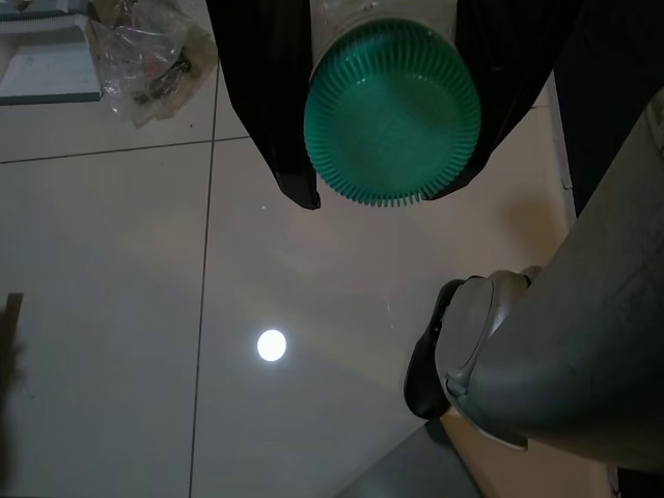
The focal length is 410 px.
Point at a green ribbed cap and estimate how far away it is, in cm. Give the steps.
Location: (392, 109)
Edges: (305, 112), (480, 112)
Size in the image = 480 - 305 = 175 px
Actual size ~ 2.9 cm
Depth = focal length * actual size / size in the image = 410 * 2.9 / 175 = 6.8 cm
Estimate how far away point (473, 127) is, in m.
0.069
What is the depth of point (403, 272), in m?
0.605
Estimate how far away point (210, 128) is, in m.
0.671
